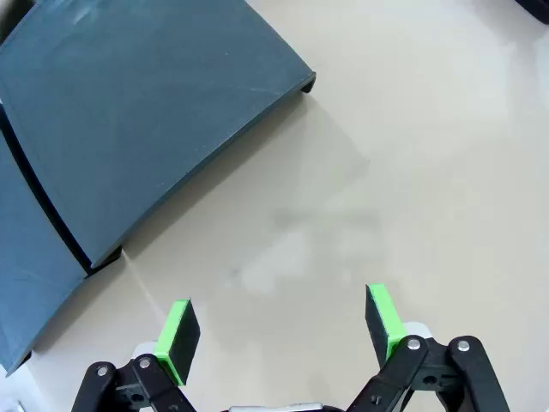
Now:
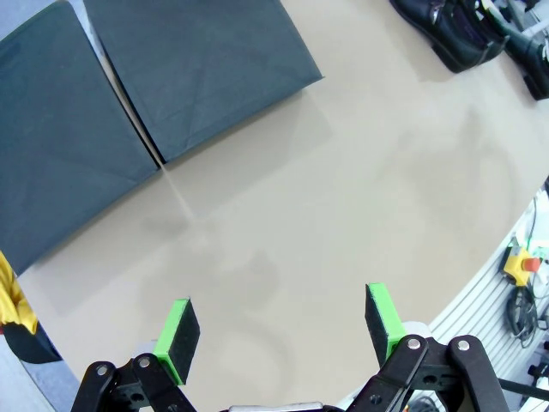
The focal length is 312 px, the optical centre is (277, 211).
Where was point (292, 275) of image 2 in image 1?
[312, 397]
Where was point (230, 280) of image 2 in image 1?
[224, 400]
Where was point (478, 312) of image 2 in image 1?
out of view
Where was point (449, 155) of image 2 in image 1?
out of view
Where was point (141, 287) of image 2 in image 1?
hidden
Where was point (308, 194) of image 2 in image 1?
[332, 276]
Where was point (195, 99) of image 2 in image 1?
[109, 170]
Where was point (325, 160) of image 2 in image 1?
[359, 214]
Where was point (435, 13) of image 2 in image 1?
out of view
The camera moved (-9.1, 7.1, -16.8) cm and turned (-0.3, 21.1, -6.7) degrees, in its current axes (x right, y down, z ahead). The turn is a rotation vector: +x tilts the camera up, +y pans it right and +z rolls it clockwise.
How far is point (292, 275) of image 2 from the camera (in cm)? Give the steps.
In image 1: (312, 397)
Lens distortion: too large to triangulate
Estimated depth ≈ 38.9 cm
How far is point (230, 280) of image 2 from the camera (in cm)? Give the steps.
In image 1: (224, 400)
Lens distortion: too large to triangulate
Estimated depth ≈ 37.2 cm
